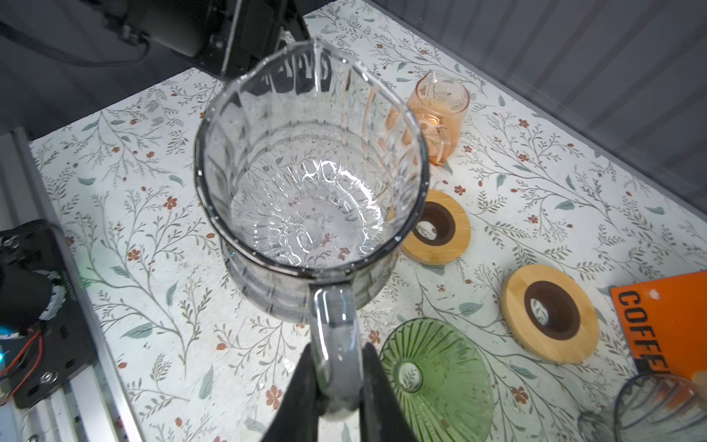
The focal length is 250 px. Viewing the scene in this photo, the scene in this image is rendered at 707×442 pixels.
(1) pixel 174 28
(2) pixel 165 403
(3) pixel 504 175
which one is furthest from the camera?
(3) pixel 504 175

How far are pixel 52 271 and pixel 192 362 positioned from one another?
8.16 inches

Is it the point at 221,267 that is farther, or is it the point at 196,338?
the point at 221,267

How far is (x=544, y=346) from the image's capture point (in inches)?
10.41

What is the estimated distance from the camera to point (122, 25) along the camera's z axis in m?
0.13

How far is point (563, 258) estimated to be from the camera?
335mm

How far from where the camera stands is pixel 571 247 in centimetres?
34.2

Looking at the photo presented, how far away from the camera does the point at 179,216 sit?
34.8cm

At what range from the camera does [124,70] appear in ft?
1.47

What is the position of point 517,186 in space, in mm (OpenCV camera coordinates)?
(273, -42, 383)

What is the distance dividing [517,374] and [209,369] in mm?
341

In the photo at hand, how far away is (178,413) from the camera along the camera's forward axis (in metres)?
0.25

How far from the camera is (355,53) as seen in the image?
1.683 feet

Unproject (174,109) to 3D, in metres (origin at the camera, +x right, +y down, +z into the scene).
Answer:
(-0.291, -0.174, 0.435)

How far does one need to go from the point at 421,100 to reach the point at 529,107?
27.3cm

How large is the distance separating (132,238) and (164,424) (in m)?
0.21

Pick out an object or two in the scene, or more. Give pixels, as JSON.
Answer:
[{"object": "green ribbed glass dripper", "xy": [435, 378]}, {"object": "grey glass carafe", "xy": [309, 164]}]

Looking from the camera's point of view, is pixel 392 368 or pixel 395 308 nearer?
pixel 392 368
